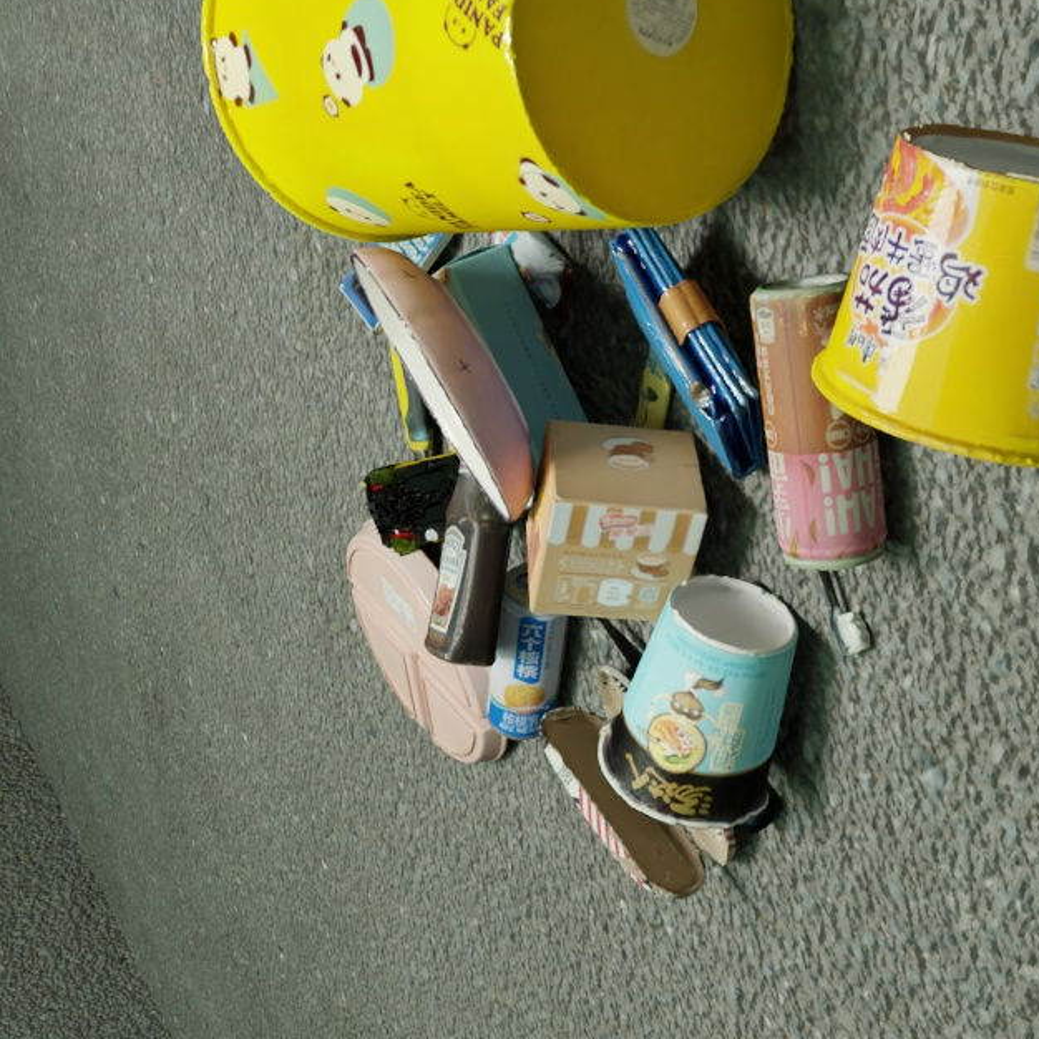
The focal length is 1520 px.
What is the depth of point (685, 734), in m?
1.00
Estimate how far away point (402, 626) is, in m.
1.27
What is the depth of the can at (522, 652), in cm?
113.4
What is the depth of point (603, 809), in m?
0.99
